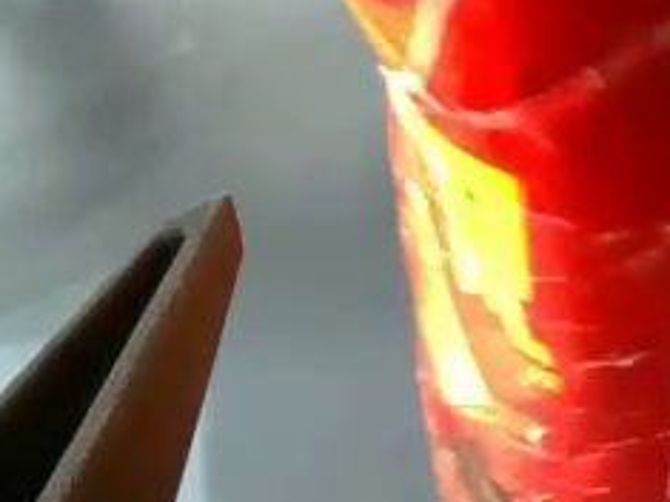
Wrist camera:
Could you figure out which of the can located at 625,235 and the spot at 360,275 is farther away? the spot at 360,275
Report the depth value at the spot at 400,38. 7.4 cm
As seen in the photo, which lies farther from the camera: the spot at 192,132 or the spot at 506,18? the spot at 192,132
how far is the can located at 625,235 from the spot at 360,275 in real life 17.9 cm
Report the point-to-point distance between the spot at 506,18 and the spot at 400,38. 1.1 cm
